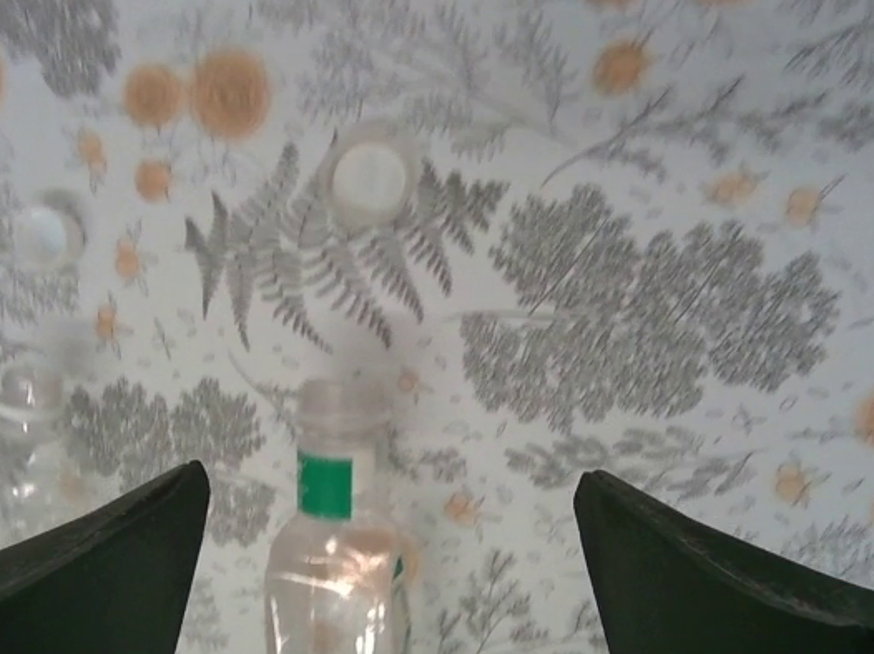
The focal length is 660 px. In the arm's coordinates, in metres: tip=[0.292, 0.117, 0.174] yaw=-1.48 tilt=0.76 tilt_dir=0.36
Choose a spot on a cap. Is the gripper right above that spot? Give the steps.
Cap: pixel (366, 180)
Spot straight below the gripper: (479, 390)
Offset right in the picture ≈ -0.052 m
Offset up in the picture ≈ 0.096 m
Picture right, in the arm's axes = (cos(yaw), sin(yaw)) = (cos(-1.48), sin(-1.48)) = (0.091, -0.996)
Picture up, in the arm's axes = (-sin(yaw), cos(yaw)) = (0.996, 0.091)
Move = offset right × picture right + offset up × picture up = -0.052 × (0.091, -0.996) + 0.096 × (0.996, 0.091) = (0.091, 0.061) m
Goal = tip + move = (0.292, 0.117) + (0.091, 0.061) = (0.383, 0.178) m
Distance to move = √(0.091² + 0.061²) = 0.110 m
Lined up (within 0.02 m)? 0.110 ≥ 0.02, so no
